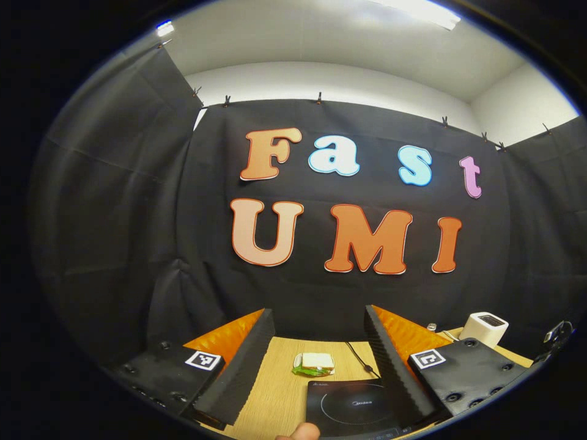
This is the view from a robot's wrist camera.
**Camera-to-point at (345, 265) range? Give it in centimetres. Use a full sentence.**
The distance from the camera to the point at (345, 265) is 74.6 cm.

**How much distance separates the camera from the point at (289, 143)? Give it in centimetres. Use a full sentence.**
The point at (289, 143) is at a depth of 88.4 cm.

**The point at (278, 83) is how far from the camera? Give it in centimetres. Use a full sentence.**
From where the picture was taken, the point at (278, 83) is about 134.9 cm away.

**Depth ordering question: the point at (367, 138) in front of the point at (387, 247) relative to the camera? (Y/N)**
N

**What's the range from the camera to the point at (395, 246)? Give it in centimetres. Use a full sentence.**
The scene depth at the point at (395, 246) is 72.8 cm.

